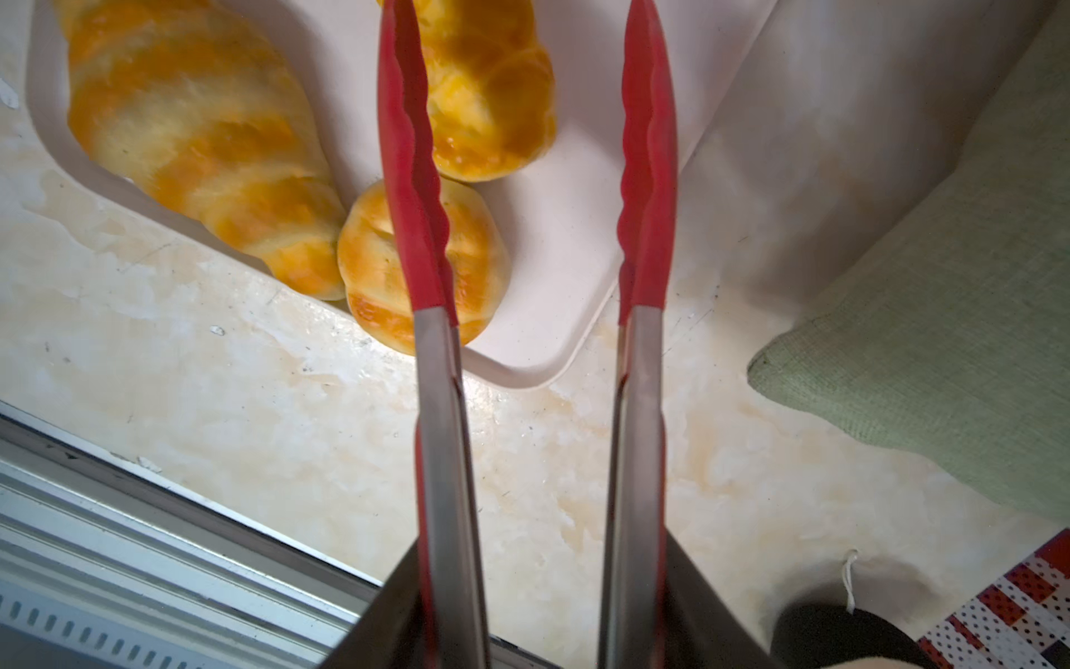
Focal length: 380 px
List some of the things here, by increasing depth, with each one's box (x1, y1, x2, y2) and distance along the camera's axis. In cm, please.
golden bread roll: [53, 0, 345, 299]; 13.4 cm
golden bread roll: [415, 0, 556, 182]; 14.1 cm
golden bread roll: [338, 179, 511, 355]; 15.9 cm
white plastic tray: [26, 0, 776, 389]; 19.9 cm

